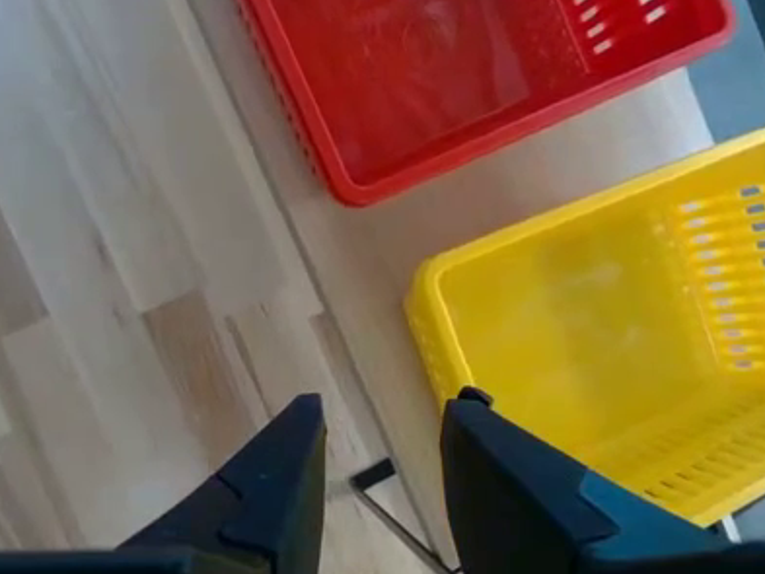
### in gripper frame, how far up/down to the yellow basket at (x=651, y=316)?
Down 40 mm.

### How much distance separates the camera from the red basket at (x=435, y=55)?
255 mm.

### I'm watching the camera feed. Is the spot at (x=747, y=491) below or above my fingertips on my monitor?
Below.

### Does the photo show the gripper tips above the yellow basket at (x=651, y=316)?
No.

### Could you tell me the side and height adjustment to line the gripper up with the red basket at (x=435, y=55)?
Right 33 mm, up 63 mm.

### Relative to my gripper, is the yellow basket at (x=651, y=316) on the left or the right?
Right.

